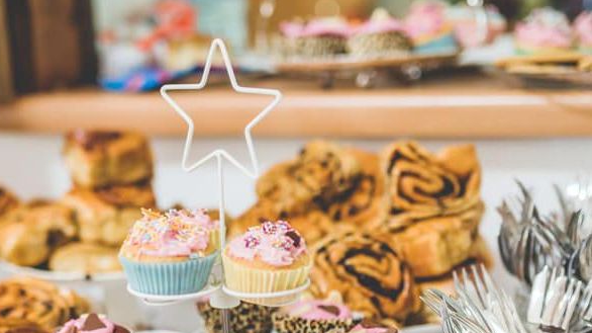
deeper of the chocolate swirl pastry @ (32, 302) and the star-shaped wire topper: chocolate swirl pastry
the spot at pixel (151, 289) depth (cm): 84.9
Euclidean distance the star-shaped wire topper @ (236, 89) to the chocolate swirl pastry @ (32, 302) (cm): 28.3
